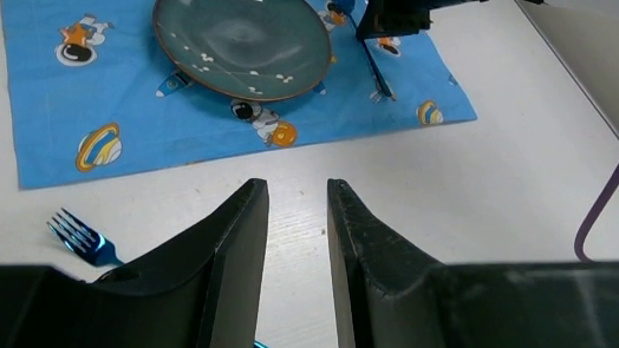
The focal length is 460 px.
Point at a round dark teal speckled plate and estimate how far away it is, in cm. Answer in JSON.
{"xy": [236, 32], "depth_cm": 56.8}
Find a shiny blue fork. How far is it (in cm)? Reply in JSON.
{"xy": [79, 236], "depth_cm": 38.0}
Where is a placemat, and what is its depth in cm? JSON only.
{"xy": [103, 109], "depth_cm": 45.7}
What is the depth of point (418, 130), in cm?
59.6
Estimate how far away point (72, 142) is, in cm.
42.8
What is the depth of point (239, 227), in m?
0.101
